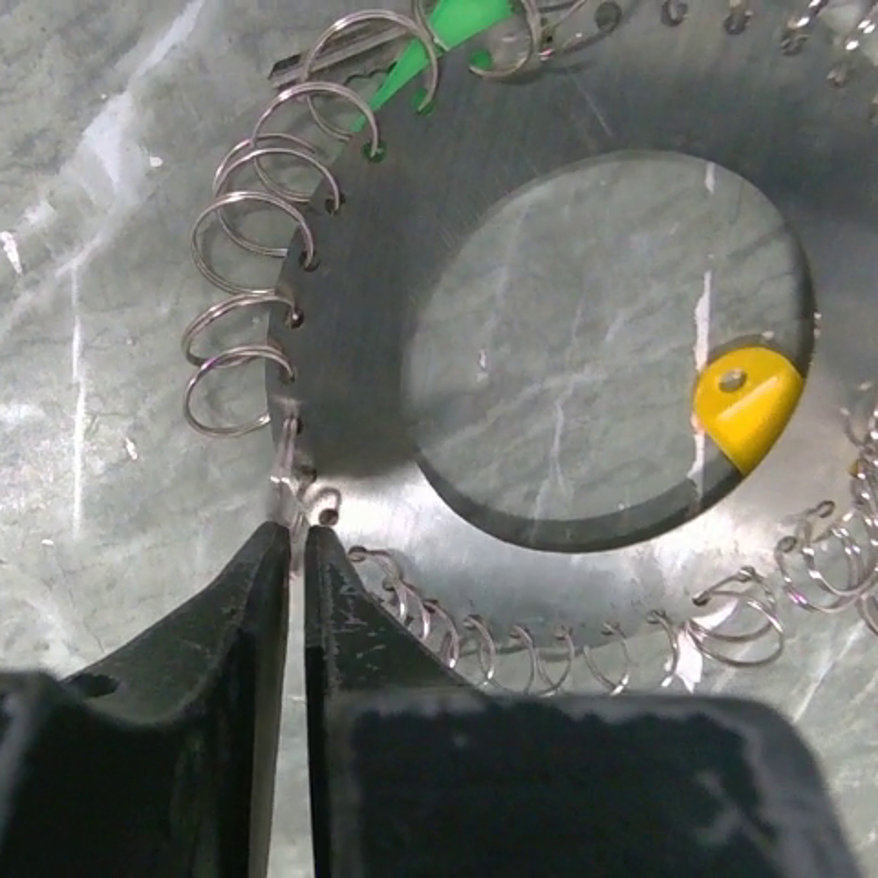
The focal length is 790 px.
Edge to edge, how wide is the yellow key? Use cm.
2.2 cm
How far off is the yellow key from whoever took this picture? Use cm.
17.1 cm
